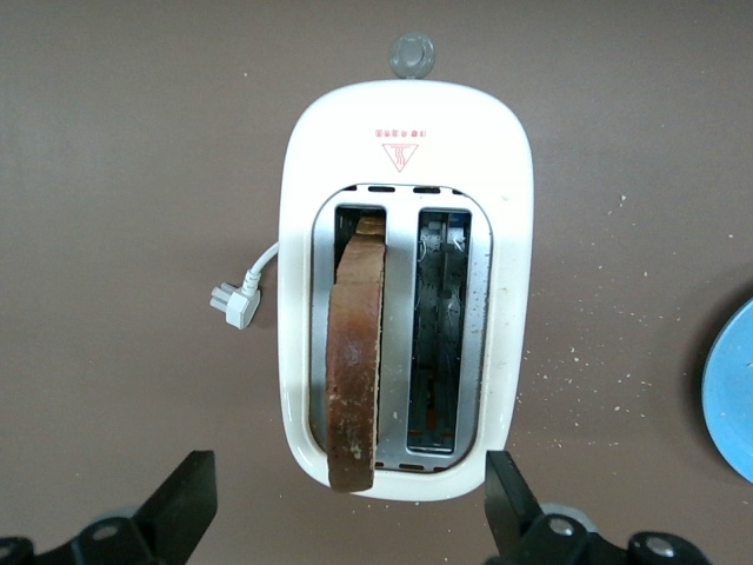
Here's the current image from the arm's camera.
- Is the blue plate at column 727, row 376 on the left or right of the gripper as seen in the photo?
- For the blue plate at column 727, row 376, it's right.
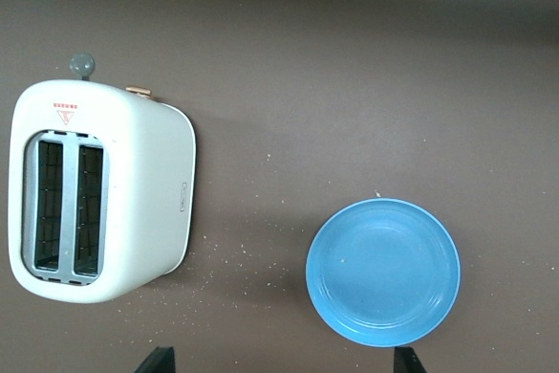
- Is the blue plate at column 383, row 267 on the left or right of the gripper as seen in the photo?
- For the blue plate at column 383, row 267, it's right.
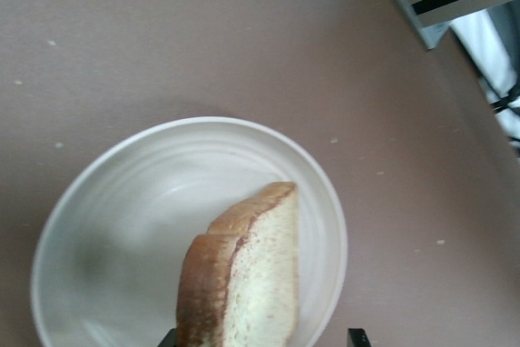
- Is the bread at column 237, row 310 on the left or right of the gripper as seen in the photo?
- For the bread at column 237, row 310, it's left.
